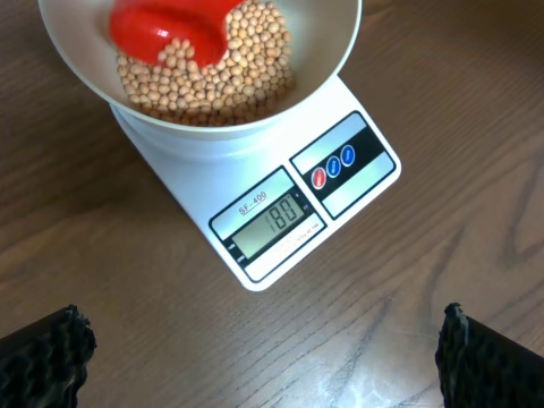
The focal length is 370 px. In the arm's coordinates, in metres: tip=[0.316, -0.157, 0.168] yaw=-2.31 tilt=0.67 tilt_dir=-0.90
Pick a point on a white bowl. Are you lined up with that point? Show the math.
White bowl: pixel (324, 20)
Spot straight below the gripper: (235, 299)
Gap right in the image ≈ 0.046 m
Gap up in the image ≈ 0.172 m
Image right, in the arm's axes = (cos(yaw), sin(yaw)) = (cos(-2.31), sin(-2.31)) = (-0.674, -0.739)
Image up, in the arm's axes = (-sin(yaw), cos(yaw)) = (0.739, -0.674)
Move = gap right · image right + gap up · image up = 0.046 · (-0.674, -0.739) + 0.172 · (0.739, -0.674) = (0.096, -0.150) m
Goal = tip + move = (0.316, -0.157) + (0.096, -0.150) = (0.412, -0.307) m
Distance to move = √(0.096² + (-0.150)²) = 0.178 m
Lined up (within 0.02 m)? 0.178 ≥ 0.02, so no
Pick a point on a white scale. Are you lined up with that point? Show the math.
White scale: pixel (269, 188)
Spot straight below the gripper: (235, 299)
Gap right in the image ≈ 0.020 m
Gap up in the image ≈ 0.078 m
Image right, in the arm's axes = (cos(yaw), sin(yaw)) = (cos(-2.31), sin(-2.31)) = (-0.674, -0.739)
Image up, in the arm's axes = (-sin(yaw), cos(yaw)) = (0.739, -0.674)
Move = gap right · image right + gap up · image up = 0.020 · (-0.674, -0.739) + 0.078 · (0.739, -0.674) = (0.044, -0.067) m
Goal = tip + move = (0.316, -0.157) + (0.044, -0.067) = (0.360, -0.224) m
Distance to move = √(0.044² + (-0.067)²) = 0.080 m
Lined up (within 0.02 m)? 0.080 ≥ 0.02, so no
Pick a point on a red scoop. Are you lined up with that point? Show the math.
Red scoop: pixel (147, 22)
Spot straight below the gripper: (235, 299)
Gap right in the image ≈ -0.061 m
Gap up in the image ≈ 0.164 m
Image right, in the arm's axes = (cos(yaw), sin(yaw)) = (cos(-2.31), sin(-2.31)) = (-0.674, -0.739)
Image up, in the arm's axes = (-sin(yaw), cos(yaw)) = (0.739, -0.674)
Move = gap right · image right + gap up · image up = -0.061 · (-0.674, -0.739) + 0.164 · (0.739, -0.674) = (0.162, -0.065) m
Goal = tip + move = (0.316, -0.157) + (0.162, -0.065) = (0.478, -0.222) m
Distance to move = √(0.162² + (-0.065)²) = 0.175 m
Lined up (within 0.02 m)? 0.175 ≥ 0.02, so no
